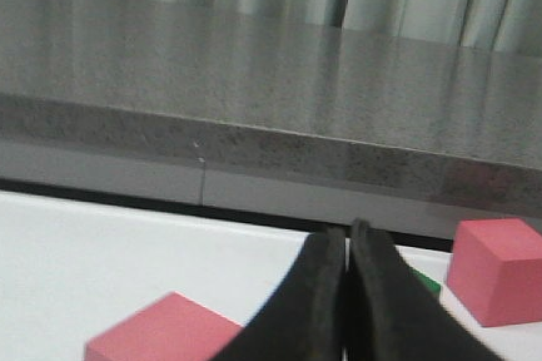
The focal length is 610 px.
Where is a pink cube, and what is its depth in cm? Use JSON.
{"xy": [505, 268], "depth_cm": 45.6}
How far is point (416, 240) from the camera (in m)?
0.579
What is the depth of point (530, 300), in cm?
47.7
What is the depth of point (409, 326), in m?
0.082
